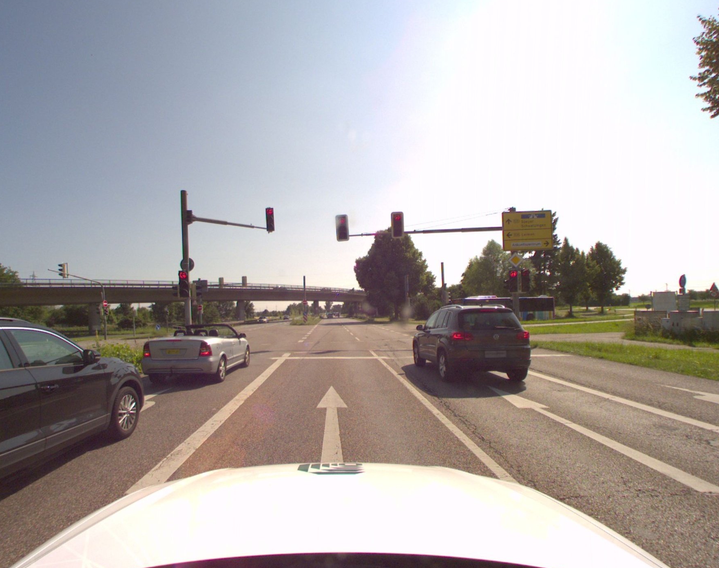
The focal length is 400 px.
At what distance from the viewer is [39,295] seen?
49740 mm

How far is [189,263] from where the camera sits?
53.2 ft

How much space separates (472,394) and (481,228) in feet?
50.0

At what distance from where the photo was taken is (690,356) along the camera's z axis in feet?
41.8

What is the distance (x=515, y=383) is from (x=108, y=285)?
61.6m

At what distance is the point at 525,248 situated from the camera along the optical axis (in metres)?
21.3

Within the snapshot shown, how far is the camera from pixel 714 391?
768cm

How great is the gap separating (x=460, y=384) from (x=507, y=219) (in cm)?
1779

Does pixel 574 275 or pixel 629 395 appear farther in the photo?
pixel 574 275

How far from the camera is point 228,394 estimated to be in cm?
714

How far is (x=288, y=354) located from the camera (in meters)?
14.3

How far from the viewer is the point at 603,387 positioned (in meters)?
8.07

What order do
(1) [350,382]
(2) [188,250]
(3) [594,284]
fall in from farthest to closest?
1. (3) [594,284]
2. (2) [188,250]
3. (1) [350,382]

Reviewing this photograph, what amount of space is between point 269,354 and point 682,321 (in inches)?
731

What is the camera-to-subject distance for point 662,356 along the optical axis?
13.0 metres

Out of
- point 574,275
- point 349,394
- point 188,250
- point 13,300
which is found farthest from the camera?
point 574,275

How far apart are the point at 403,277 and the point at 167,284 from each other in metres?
37.5

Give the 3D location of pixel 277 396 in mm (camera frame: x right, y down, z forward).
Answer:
(-1513, 2029, 7005)

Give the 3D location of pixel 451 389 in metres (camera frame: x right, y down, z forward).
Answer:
(1.75, 2.04, 7.76)

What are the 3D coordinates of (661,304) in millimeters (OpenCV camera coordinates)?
(15874, 1141, 22559)

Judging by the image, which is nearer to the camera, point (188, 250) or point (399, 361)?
point (399, 361)

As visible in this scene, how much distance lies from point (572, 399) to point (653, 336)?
16.3m

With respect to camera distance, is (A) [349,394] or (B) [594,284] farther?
(B) [594,284]
